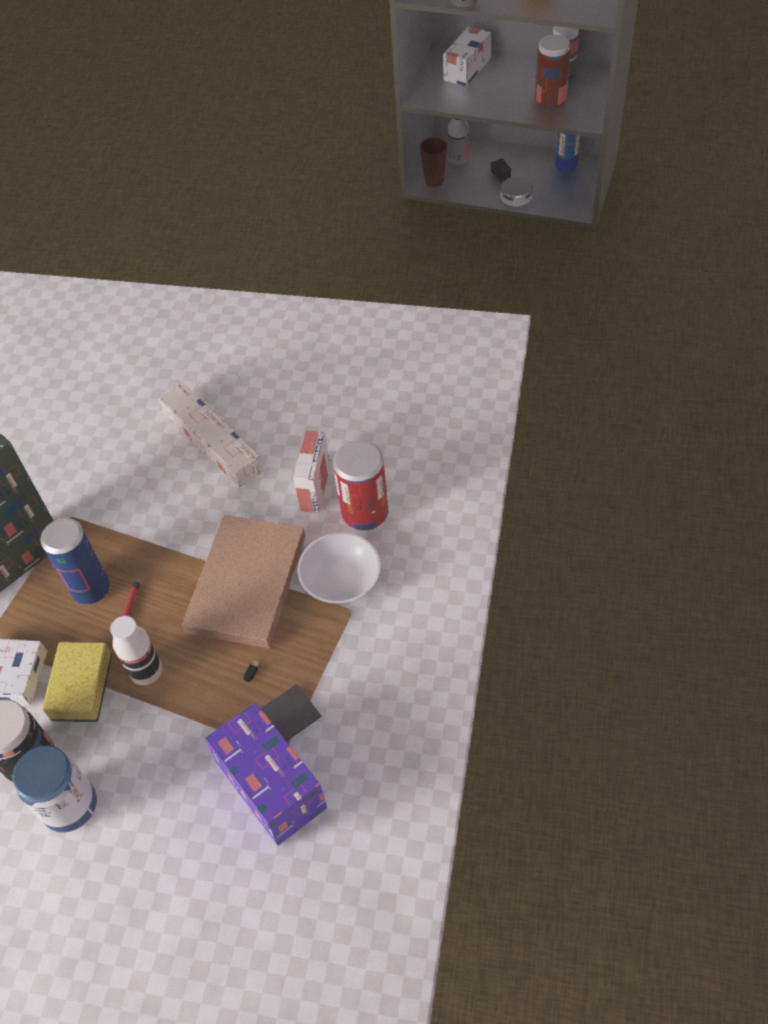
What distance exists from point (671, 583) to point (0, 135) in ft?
7.67

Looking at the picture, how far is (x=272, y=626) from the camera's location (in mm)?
1386

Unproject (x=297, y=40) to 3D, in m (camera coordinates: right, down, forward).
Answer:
(-0.269, -1.465, 3.366)

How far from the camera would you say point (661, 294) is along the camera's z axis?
103.99 inches

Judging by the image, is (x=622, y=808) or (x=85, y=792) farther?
(x=622, y=808)

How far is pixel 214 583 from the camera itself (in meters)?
1.42

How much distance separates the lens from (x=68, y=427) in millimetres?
1625

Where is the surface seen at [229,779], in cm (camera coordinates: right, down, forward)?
(-18.2, 31.5, 127.6)

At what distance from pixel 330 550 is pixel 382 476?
0.13 metres

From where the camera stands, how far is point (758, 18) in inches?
129.18

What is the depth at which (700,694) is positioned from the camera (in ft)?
6.68

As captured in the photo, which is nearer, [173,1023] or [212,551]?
[173,1023]

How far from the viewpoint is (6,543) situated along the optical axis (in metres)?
1.42

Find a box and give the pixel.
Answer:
[211, 434]

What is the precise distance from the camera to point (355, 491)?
4.613 feet

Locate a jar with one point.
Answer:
(54,788)

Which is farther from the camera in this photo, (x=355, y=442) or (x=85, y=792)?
(x=355, y=442)

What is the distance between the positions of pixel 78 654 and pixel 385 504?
1.450 feet

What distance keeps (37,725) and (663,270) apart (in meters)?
1.99
